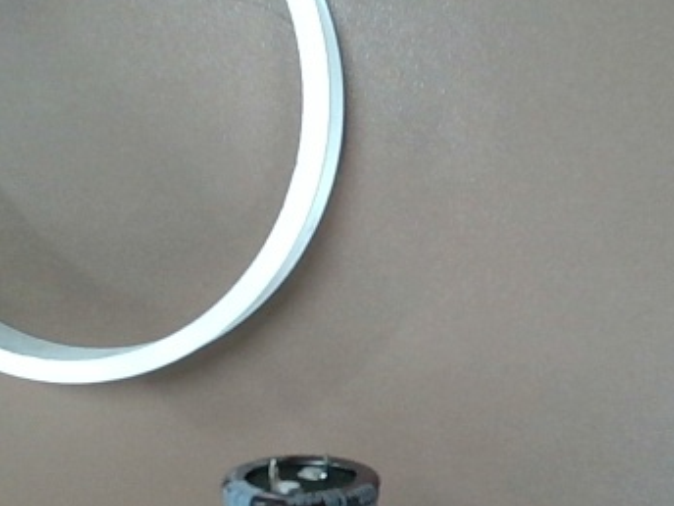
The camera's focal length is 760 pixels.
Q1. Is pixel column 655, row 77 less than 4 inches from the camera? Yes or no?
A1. no

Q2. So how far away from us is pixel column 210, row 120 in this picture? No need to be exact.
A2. approx. 9 inches

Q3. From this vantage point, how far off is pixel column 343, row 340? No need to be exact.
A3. approx. 9 inches

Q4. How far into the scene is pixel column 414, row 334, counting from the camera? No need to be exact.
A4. approx. 9 inches

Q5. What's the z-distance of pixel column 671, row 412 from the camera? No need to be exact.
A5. approx. 9 inches

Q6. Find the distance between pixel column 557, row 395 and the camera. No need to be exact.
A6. approx. 9 inches

